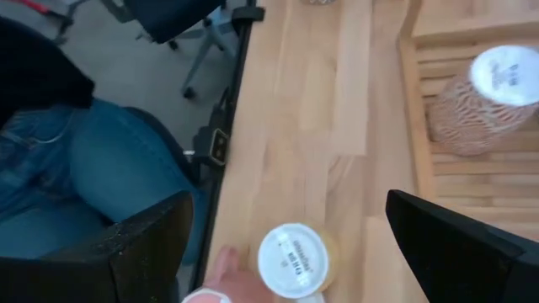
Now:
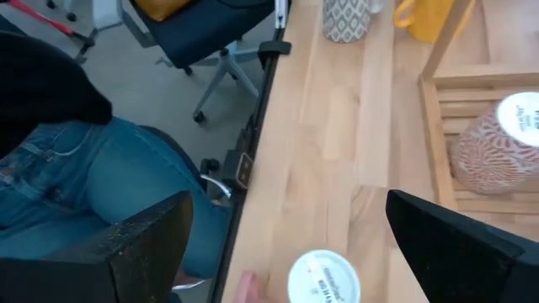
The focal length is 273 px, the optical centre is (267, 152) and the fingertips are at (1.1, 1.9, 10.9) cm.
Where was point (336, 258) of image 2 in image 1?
[305, 231]
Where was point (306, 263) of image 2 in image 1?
[277, 237]
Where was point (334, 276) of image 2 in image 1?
[304, 248]
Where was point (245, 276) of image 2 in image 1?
[223, 251]
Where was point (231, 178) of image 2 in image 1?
[205, 155]
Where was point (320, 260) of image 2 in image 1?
[290, 233]
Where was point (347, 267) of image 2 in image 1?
[316, 239]
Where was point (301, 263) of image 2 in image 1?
[272, 237]
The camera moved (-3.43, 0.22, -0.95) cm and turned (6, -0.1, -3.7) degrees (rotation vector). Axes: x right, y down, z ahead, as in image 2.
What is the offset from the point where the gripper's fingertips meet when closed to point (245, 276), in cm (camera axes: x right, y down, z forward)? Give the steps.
Match in image 1: (223, 251)
Lens distortion: small
Without the rotation = (223, 251) rotated by (-6, 0.1, 3.7) degrees = (214, 281)
Parallax in x = 214 - 245 = -31 px
Pixels from centre = 214 - 267 = -53 px
Depth = (focal length * move right - pixels from centre * move ahead) / parallax = (273 * (-3.43) - (-53) * (-0.95)) / (-31) = (-936.39 - 50.35) / (-31) = -986.74 / (-31) = 31.8 cm
Right of the camera = (x - centre x) * depth / focal length = (245 - 267) * 31.8 / 273 = -2.6 cm
Down from the camera = (y - centre y) * depth / focal length = (276 - 152) * 31.8 / 273 = 14.4 cm
From the fingertips = (right, down, depth) - fingertips = (-2.6, 14.4, 31.8) - (1.1, 1.9, 10.9) = (-3.7, 12.5, 20.9) cm
Would the fingertips close on that exact spot? no
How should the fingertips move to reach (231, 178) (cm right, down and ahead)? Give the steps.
Match in image 1: (205, 155)
Lens distortion: small
Without the rotation = (205, 155) rotated by (-6, 0.1, 3.7) degrees = (204, 180)
Parallax in x = 204 - 231 = -27 px
Pixels from centre = 204 - 267 = -63 px
Depth = (focal length * move right - pixels from centre * move ahead) / parallax = (273 * (-3.43) - (-63) * (-0.95)) / (-27) = (-936.39 - 59.85) / (-27) = -996.24 / (-27) = 36.9 cm
Right of the camera = (x - centre x) * depth / focal length = (231 - 267) * 36.9 / 273 = -4.9 cm
Down from the camera = (y - centre y) * depth / focal length = (178 - 152) * 36.9 / 273 = 3.5 cm
From the fingertips = (right, down, depth) - fingertips = (-4.9, 3.5, 36.9) - (1.1, 1.9, 10.9) = (-6.0, 1.6, 26.0) cm
Would the fingertips close on that exact spot? no
